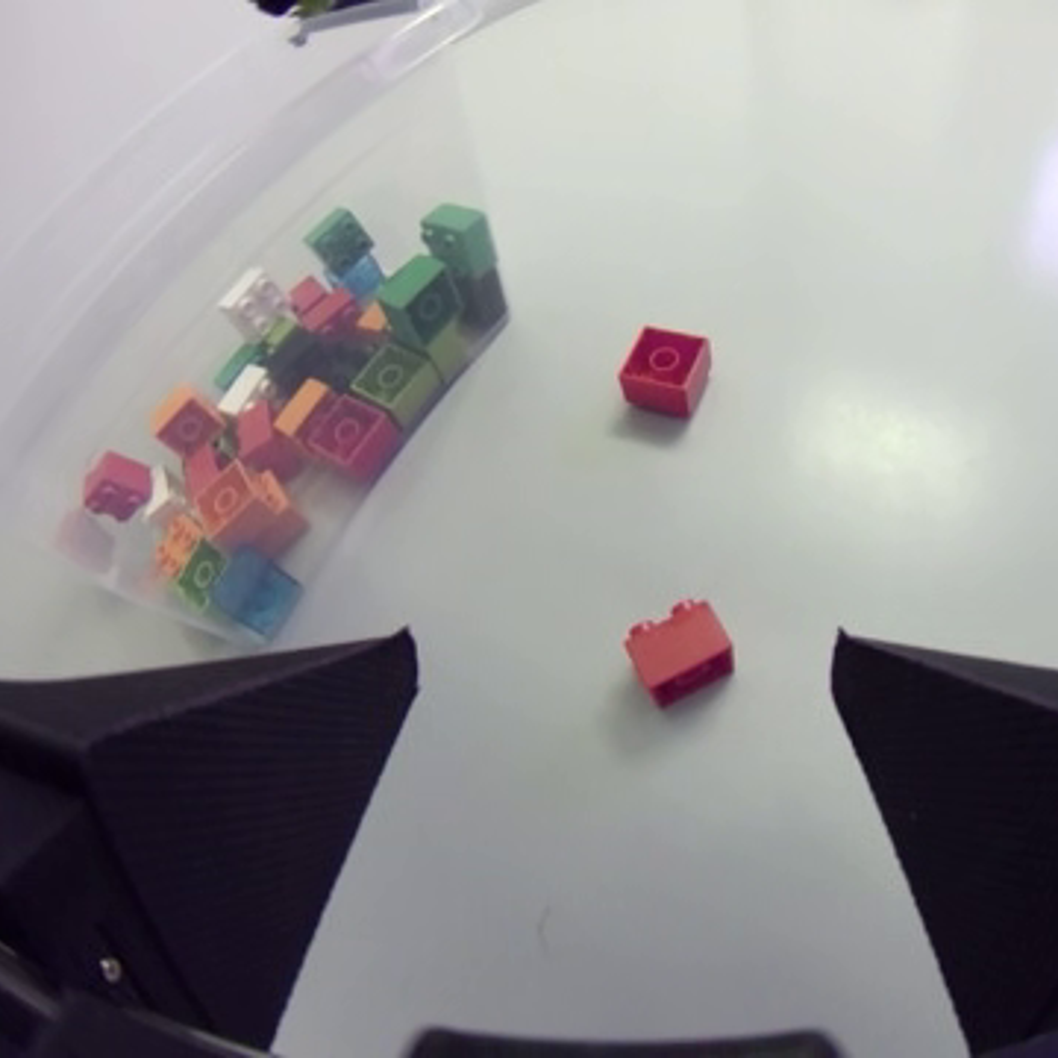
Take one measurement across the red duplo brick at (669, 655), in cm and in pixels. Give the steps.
True size ≈ 3.1 cm
Opposite edges: (638, 672), (721, 629)
Size in the image = √((721 - 638)² + (672 - 629)²) = 93 px
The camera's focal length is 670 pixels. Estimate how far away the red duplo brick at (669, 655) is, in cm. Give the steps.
Depth = focal length · true size / size in the image = 670 · 3.1 / 93 = 22.3 cm
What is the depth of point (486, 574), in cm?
27.5
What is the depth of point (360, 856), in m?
0.218
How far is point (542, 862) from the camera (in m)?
0.210
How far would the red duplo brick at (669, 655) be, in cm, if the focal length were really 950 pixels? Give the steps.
Depth = focal length · true size / size in the image = 950 · 3.1 / 93 = 31.7 cm
